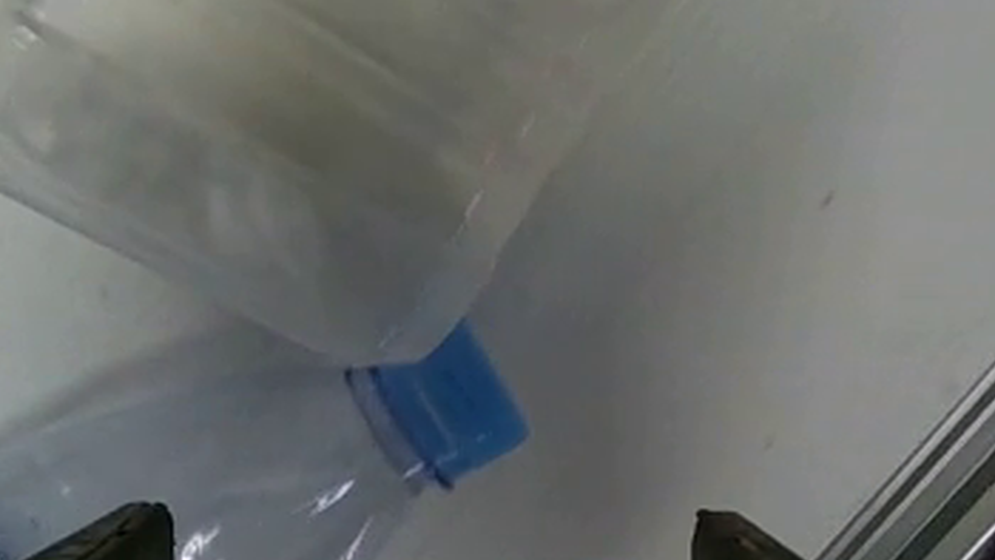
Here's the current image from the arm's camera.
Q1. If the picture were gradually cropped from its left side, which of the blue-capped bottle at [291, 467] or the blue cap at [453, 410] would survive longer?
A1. The blue cap.

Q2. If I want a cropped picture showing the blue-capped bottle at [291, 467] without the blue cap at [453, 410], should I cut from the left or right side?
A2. Right.

